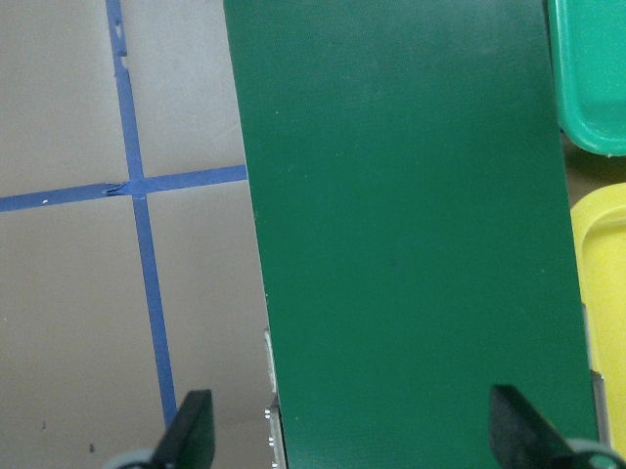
Centering the claw on the long dark-green conveyor belt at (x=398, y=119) means moving it 2.8 cm right and 10.6 cm up.
Looking down the gripper's axis, the fingertips are behind the long dark-green conveyor belt by 7.0 cm.
